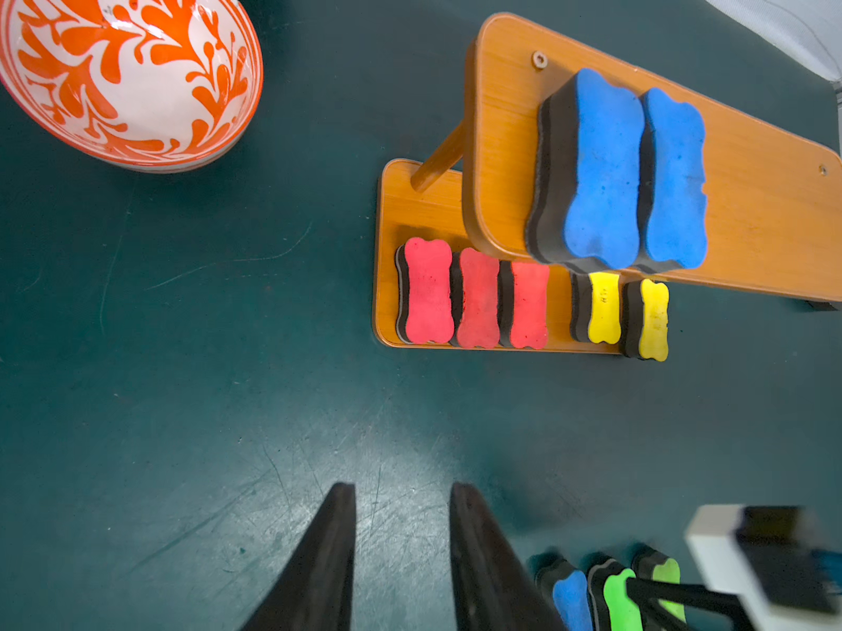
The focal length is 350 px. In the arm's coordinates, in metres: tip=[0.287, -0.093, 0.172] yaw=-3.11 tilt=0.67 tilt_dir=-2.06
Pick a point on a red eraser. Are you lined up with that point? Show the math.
Red eraser: at (425, 325)
Where the gripper would land, going straight down: (319, 407)
Offset right in the image ~ 0.068 m
Offset up in the image ~ 0.053 m
Image right, in the arm's axes = (cos(yaw), sin(yaw)) = (cos(-3.11), sin(-3.11)) = (-1.000, -0.032)
Image up, in the arm's axes = (-sin(yaw), cos(yaw)) = (0.032, -1.000)
Move = offset right * image right + offset up * image up = 0.068 * (-1.000, -0.032) + 0.053 * (0.032, -1.000) = (-0.066, -0.055) m
Target = tip + move = (0.287, -0.093) + (-0.066, -0.055) = (0.221, -0.148) m
Length of the move = sqrt((-0.066)**2 + (-0.055)**2) = 0.086 m
Lined up (within 0.02 m)? 0.086 >= 0.02, so no
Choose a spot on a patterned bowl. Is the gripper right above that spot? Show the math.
Patterned bowl: at (138, 77)
Where the gripper would land, going straight down: (319, 407)
Offset right in the image ~ -0.111 m
Offset up in the image ~ 0.188 m
Image right, in the arm's axes = (cos(yaw), sin(yaw)) = (cos(-3.11), sin(-3.11)) = (-1.000, -0.032)
Image up, in the arm's axes = (-sin(yaw), cos(yaw)) = (0.032, -1.000)
Move = offset right * image right + offset up * image up = -0.111 * (-1.000, -0.032) + 0.188 * (0.032, -1.000) = (0.117, -0.184) m
Target = tip + move = (0.287, -0.093) + (0.117, -0.184) = (0.404, -0.277) m
Length of the move = sqrt(0.117**2 + (-0.184)**2) = 0.218 m
Lined up (within 0.02 m)? 0.218 >= 0.02, so no
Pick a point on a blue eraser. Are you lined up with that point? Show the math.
Blue eraser: at (674, 237)
Where the gripper would land, going straight down: (319, 407)
Offset right in the image ~ 0.117 m
Offset up in the image ~ 0.080 m
Image right, in the arm's axes = (cos(yaw), sin(yaw)) = (cos(-3.11), sin(-3.11)) = (-1.000, -0.032)
Image up, in the arm's axes = (-sin(yaw), cos(yaw)) = (0.032, -1.000)
Move = offset right * image right + offset up * image up = 0.117 * (-1.000, -0.032) + 0.080 * (0.032, -1.000) = (-0.114, -0.084) m
Target = tip + move = (0.287, -0.093) + (-0.114, -0.084) = (0.173, -0.177) m
Length of the move = sqrt((-0.114)**2 + (-0.084)**2) = 0.142 m
Lined up (within 0.02 m)? 0.142 >= 0.02, so no
